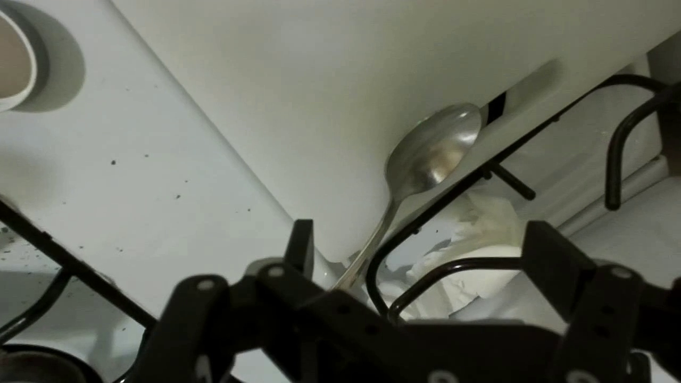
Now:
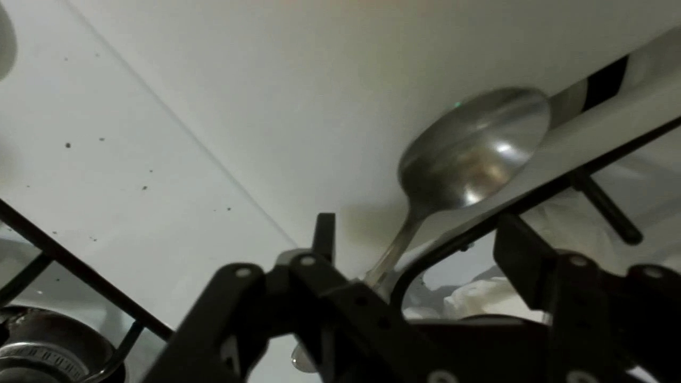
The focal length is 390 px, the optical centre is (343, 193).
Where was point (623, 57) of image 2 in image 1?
[509, 88]
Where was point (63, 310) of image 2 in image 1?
[53, 342]
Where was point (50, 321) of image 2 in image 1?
[22, 362]
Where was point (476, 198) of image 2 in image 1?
[440, 178]
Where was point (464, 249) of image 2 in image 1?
[415, 232]
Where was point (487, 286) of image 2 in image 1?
[437, 256]
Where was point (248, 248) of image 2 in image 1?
[260, 244]
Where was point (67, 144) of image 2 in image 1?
[112, 162]
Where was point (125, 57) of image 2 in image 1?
[182, 87]
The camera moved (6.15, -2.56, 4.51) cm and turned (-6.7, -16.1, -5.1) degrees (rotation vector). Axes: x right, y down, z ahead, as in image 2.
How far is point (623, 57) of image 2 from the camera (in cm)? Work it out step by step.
Same point in image 1: (509, 88)
Lens distortion: small
Corrected for the turn = (509, 88) rotated by (6.7, 16.1, 5.1) degrees = (686, 36)
Disparity in x = 686 − 623 = 63 px
Pixels from centre = 686 − 343 = 343 px
Depth = (focal length × move right − pixels from centre × move ahead) / disparity = (390 × 6.15 − 343 × 4.51) / 63 = (2398.5 − 1546.93) / 63 = 851.57 / 63 = 13.5 cm
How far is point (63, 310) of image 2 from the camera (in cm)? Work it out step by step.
Same point in image 1: (53, 342)
Lens distortion: small
Corrected for the turn = (53, 342) rotated by (6.7, 16.1, 5.1) degrees = (195, 257)
Disparity in x = 195 − 63 = 132 px
Pixels from centre = 195 − 343 = -148 px
Depth = (focal length × move right − pixels from centre × move ahead) / disparity = (390 × 6.15 − (-148) × 4.51) / 132 = (2398.5 − (-667.48)) / 132 = 3065.98 / 132 = 23.2 cm
